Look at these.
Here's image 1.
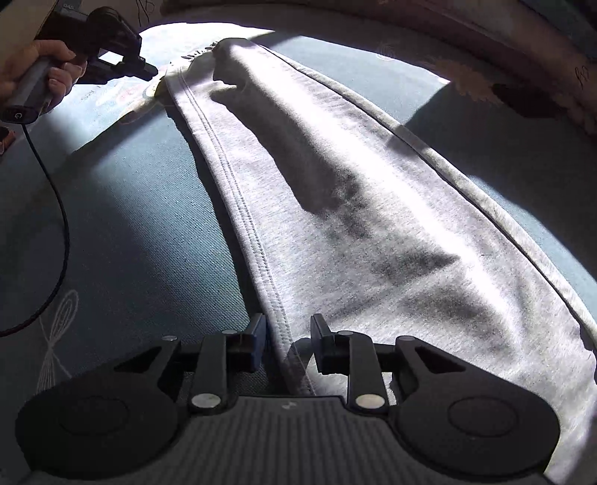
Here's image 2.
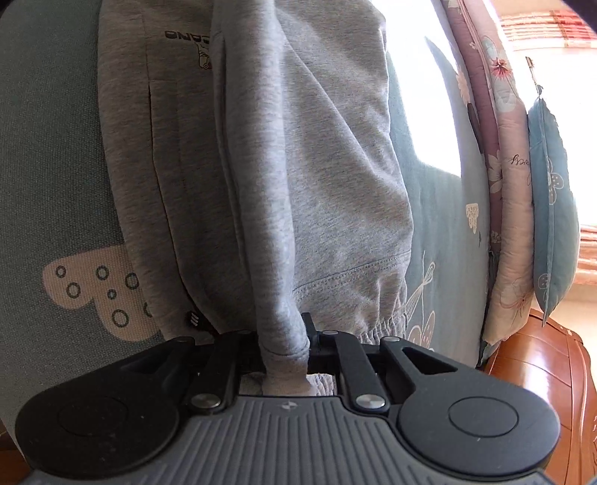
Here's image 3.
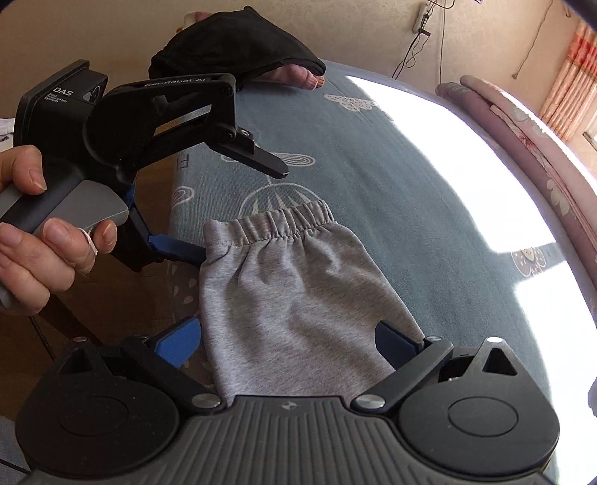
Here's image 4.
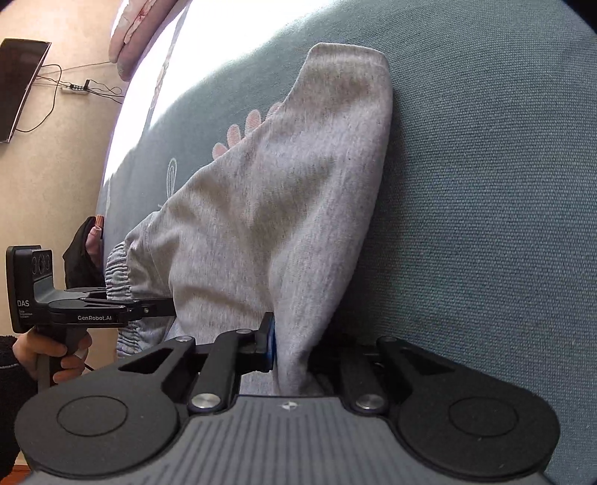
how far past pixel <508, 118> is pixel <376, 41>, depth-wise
49 millimetres
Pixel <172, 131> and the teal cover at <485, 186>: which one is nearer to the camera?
the teal cover at <485, 186>
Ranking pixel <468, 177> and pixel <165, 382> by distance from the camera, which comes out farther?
pixel <468, 177>
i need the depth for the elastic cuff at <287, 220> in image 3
240 millimetres
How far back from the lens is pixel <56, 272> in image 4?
1147 millimetres
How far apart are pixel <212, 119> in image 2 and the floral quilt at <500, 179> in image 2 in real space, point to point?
914 millimetres
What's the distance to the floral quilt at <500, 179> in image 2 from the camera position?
673 millimetres
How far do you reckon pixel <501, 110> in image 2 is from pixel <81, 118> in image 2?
994 millimetres
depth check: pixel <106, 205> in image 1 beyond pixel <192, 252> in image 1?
yes
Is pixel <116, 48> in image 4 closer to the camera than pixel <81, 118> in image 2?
no
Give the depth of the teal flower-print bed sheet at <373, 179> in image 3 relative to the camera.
358 millimetres
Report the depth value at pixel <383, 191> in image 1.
208 millimetres
